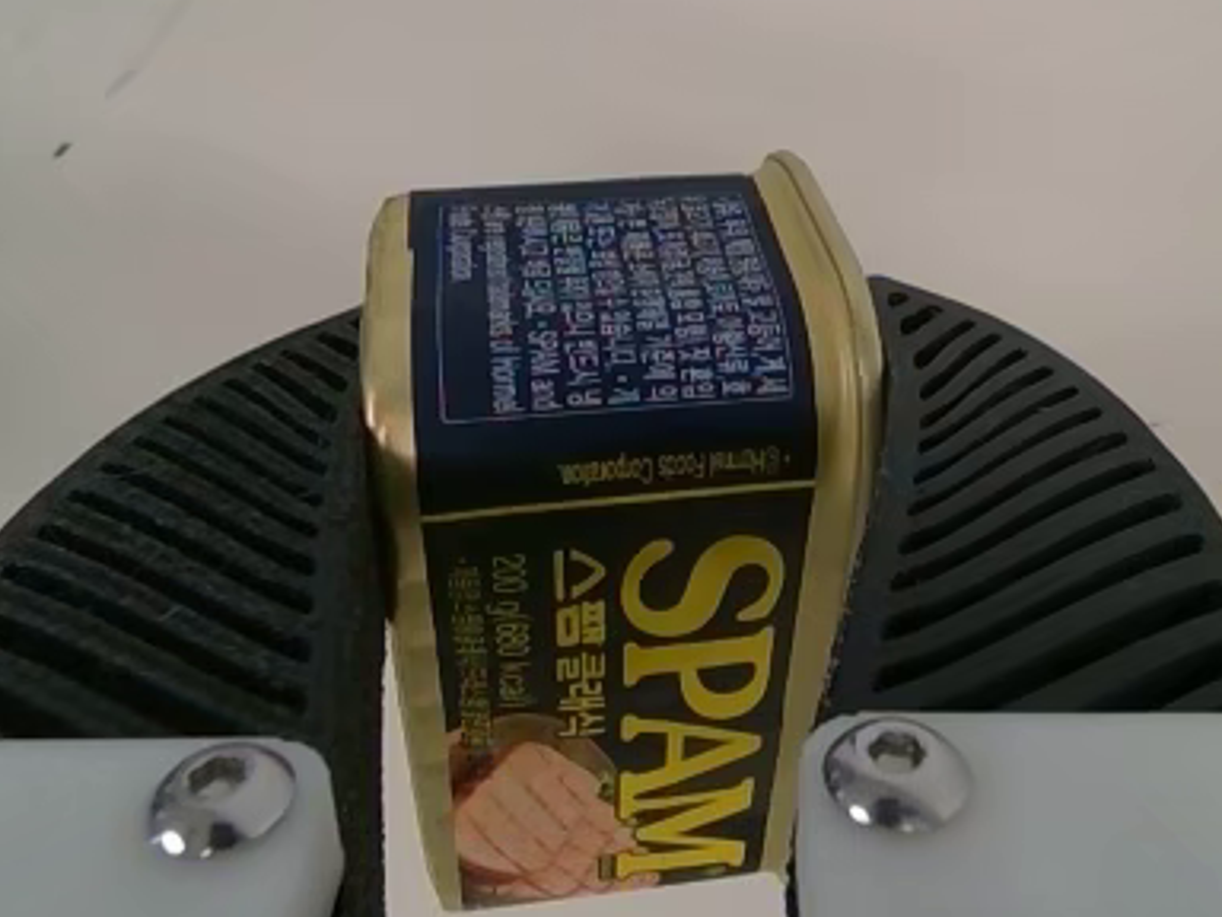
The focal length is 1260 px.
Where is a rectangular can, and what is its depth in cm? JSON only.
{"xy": [622, 374], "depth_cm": 10.9}
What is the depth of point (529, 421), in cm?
10.5
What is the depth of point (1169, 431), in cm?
32.8
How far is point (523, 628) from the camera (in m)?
0.114
